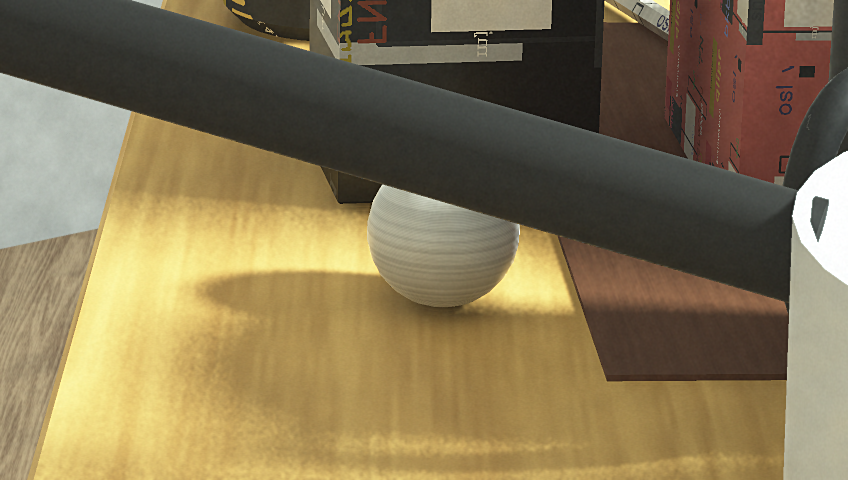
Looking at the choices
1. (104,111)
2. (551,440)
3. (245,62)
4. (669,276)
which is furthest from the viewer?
(104,111)

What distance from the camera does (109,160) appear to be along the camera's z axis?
3.68 metres

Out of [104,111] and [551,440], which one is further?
[104,111]

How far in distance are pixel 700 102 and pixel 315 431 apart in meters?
0.23

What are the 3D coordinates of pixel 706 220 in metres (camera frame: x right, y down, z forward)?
(0.055, -0.004, 0.608)

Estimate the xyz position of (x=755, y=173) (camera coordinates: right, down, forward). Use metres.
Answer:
(0.091, -0.018, 0.863)

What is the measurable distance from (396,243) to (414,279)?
0.01 m

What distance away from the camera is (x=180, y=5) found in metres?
1.10

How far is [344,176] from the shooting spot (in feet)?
2.92

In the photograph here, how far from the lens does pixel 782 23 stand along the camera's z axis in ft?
2.79

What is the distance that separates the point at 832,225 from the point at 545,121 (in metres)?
0.06

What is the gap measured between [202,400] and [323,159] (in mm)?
143

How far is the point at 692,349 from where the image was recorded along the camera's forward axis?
0.79 metres

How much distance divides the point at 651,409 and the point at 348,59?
171 mm

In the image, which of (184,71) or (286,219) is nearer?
(184,71)

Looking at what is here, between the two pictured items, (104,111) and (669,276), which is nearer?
(669,276)

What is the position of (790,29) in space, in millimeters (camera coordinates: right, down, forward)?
(99, -57, 850)

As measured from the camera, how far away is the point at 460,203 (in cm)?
62.4

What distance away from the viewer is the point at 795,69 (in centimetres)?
85.4

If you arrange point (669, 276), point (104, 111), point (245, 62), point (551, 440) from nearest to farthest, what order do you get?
point (245, 62), point (551, 440), point (669, 276), point (104, 111)

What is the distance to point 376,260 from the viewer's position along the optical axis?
0.81 meters

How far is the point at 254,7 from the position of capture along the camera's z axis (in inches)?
41.79

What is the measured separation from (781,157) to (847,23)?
13.4 cm
